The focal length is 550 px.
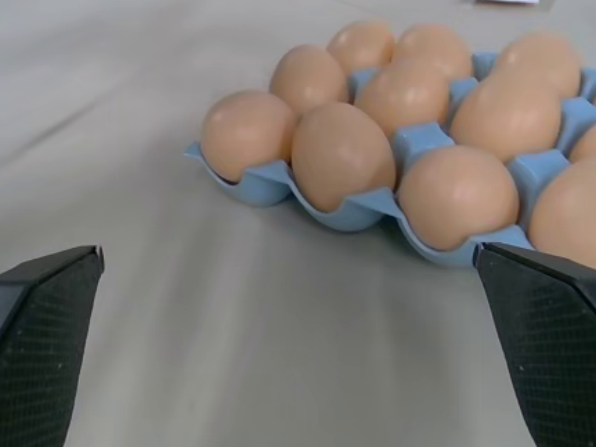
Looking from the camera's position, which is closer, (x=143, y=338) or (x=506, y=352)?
(x=506, y=352)

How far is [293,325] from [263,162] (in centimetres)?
7.8

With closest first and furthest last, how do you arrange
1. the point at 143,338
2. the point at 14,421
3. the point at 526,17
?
1. the point at 14,421
2. the point at 143,338
3. the point at 526,17

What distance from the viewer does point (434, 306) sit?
0.206 m

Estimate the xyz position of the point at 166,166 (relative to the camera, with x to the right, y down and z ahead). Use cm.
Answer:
(-7.2, -3.1, 29.4)

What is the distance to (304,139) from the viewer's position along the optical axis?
23.1 cm

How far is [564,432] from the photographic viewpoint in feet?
0.253

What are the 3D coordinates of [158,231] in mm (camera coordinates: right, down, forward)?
(-65, 4, 252)

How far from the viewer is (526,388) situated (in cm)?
8.9

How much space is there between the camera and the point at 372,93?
0.855 feet

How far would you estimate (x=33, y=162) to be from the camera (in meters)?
0.306

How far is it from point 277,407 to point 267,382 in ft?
0.034

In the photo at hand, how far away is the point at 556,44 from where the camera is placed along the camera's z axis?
267 mm

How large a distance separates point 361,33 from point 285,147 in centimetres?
10.1

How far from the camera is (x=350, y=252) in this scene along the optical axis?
23.2 cm

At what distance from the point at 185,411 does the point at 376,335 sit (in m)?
0.071

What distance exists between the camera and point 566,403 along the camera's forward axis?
77 mm

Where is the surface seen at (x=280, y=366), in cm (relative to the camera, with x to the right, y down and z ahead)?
(-0.6, 4.9, 19.0)

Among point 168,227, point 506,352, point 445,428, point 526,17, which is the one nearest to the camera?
point 506,352

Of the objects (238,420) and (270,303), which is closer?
(238,420)

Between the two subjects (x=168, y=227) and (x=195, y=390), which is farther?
(x=168, y=227)

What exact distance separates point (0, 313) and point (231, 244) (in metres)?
0.175

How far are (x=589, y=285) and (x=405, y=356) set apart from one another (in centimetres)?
11.8
